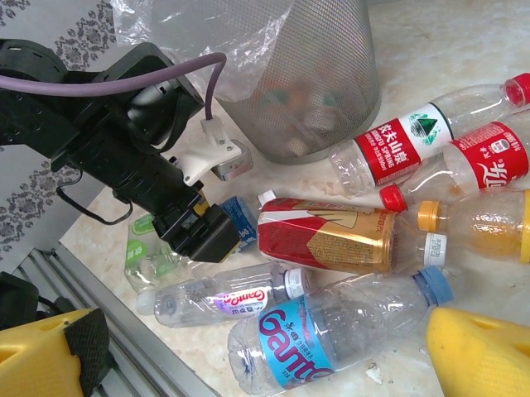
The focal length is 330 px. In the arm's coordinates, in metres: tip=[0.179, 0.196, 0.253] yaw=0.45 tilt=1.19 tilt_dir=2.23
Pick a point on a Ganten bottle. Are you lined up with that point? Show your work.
Ganten bottle: at (315, 335)
Going straight down, the gripper lands: below the image
Gap right in the image: about -0.043 m
Gap up in the image: about 0.052 m
Image right, in the arm's axes = (cos(yaw), sin(yaw)) = (cos(0.45), sin(0.45)) = (0.900, 0.435)
Image up, in the arm's axes = (-sin(yaw), cos(yaw)) = (-0.435, 0.900)
Move = gap right * image right + gap up * image up = -0.043 * (0.900, 0.435) + 0.052 * (-0.435, 0.900) = (-0.061, 0.028) m
Target = tip + move = (0.179, 0.196) + (-0.061, 0.028) = (0.118, 0.224) m
Length of the move = sqrt((-0.061)^2 + 0.028^2) = 0.067 m
Lined up (within 0.02 m)? 0.067 >= 0.02, so no
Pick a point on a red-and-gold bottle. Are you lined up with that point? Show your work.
Red-and-gold bottle: at (331, 236)
Going straight down, the gripper lands: below the image
Gap right in the image: about -0.017 m
Gap up in the image: about 0.139 m
Image right, in the arm's axes = (cos(yaw), sin(yaw)) = (cos(0.45), sin(0.45)) = (0.900, 0.435)
Image up, in the arm's axes = (-sin(yaw), cos(yaw)) = (-0.435, 0.900)
Move = gap right * image right + gap up * image up = -0.017 * (0.900, 0.435) + 0.139 * (-0.435, 0.900) = (-0.076, 0.118) m
Target = tip + move = (0.179, 0.196) + (-0.076, 0.118) = (0.103, 0.314) m
Length of the move = sqrt((-0.076)^2 + 0.118^2) = 0.140 m
Lined up (within 0.02 m)? 0.140 >= 0.02, so no
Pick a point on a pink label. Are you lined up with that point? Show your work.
Pink label: at (224, 300)
Going straight down, the gripper lands: below the image
Gap right in the image: about -0.143 m
Gap up in the image: about 0.106 m
Image right, in the arm's axes = (cos(yaw), sin(yaw)) = (cos(0.45), sin(0.45)) = (0.900, 0.435)
Image up, in the arm's axes = (-sin(yaw), cos(yaw)) = (-0.435, 0.900)
Move = gap right * image right + gap up * image up = -0.143 * (0.900, 0.435) + 0.106 * (-0.435, 0.900) = (-0.175, 0.033) m
Target = tip + move = (0.179, 0.196) + (-0.175, 0.033) = (0.004, 0.229) m
Length of the move = sqrt((-0.175)^2 + 0.033^2) = 0.178 m
Lined up (within 0.02 m)? 0.178 >= 0.02, so no
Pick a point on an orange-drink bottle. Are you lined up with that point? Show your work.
Orange-drink bottle: at (480, 224)
Going straight down, the gripper lands: below the image
Gap right in the image: about 0.105 m
Gap up in the image: about 0.125 m
Image right, in the arm's axes = (cos(yaw), sin(yaw)) = (cos(0.45), sin(0.45)) = (0.900, 0.435)
Image up, in the arm's axes = (-sin(yaw), cos(yaw)) = (-0.435, 0.900)
Move = gap right * image right + gap up * image up = 0.105 * (0.900, 0.435) + 0.125 * (-0.435, 0.900) = (0.040, 0.158) m
Target = tip + move = (0.179, 0.196) + (0.040, 0.158) = (0.219, 0.354) m
Length of the move = sqrt(0.040^2 + 0.158^2) = 0.163 m
Lined up (within 0.02 m)? 0.163 >= 0.02, so no
